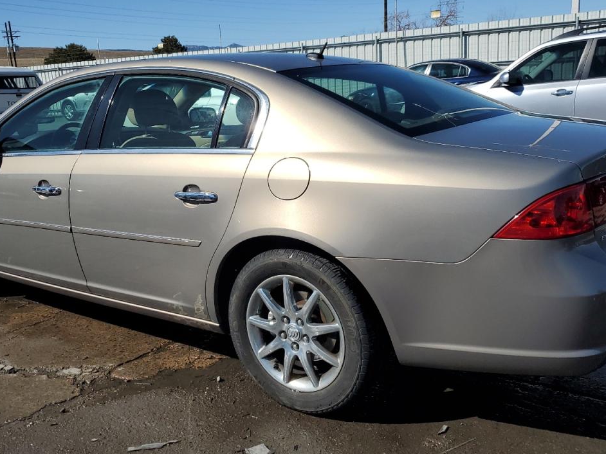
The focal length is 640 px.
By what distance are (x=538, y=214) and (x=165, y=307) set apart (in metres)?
1.86

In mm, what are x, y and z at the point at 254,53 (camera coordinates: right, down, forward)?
(-266, -948, 3471)

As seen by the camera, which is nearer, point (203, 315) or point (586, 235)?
point (586, 235)

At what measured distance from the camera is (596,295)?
7.30 feet

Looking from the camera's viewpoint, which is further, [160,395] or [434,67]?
[434,67]

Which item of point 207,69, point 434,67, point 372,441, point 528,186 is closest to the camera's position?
point 528,186

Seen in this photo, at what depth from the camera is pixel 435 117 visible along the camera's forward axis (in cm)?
297

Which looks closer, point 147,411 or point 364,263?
point 364,263

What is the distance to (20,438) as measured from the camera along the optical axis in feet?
8.96

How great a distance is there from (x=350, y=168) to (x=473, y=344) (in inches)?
32.0

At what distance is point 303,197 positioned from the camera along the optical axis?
2614 millimetres

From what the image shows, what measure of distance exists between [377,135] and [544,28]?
17.6m

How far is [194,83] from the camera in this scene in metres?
3.21

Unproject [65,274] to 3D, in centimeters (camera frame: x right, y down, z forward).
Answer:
(-136, 28, 363)

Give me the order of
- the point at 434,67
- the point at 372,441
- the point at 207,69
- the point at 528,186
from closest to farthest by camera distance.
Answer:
the point at 528,186 → the point at 372,441 → the point at 207,69 → the point at 434,67

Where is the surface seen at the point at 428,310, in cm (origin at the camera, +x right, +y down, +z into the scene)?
(47, 31, 241)

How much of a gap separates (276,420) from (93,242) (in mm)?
1380

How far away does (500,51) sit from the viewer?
19.0m

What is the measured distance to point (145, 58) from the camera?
356 cm

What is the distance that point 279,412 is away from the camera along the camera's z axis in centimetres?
290

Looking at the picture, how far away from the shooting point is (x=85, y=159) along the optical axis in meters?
3.43

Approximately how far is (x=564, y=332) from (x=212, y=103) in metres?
1.89

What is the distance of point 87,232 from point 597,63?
680 cm
